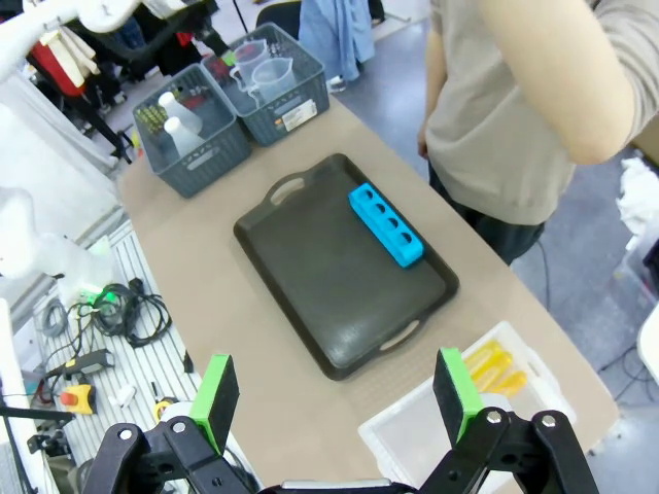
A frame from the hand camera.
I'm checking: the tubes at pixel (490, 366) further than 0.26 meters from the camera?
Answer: yes
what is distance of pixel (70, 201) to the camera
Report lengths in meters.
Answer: 1.770 meters
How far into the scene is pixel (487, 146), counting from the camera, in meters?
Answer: 0.618 meters
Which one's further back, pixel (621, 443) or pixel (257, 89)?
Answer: pixel (621, 443)
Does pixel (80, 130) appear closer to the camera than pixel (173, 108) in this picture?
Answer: no
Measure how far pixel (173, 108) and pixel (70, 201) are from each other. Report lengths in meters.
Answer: 1.448 meters
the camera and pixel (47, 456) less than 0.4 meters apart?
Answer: no
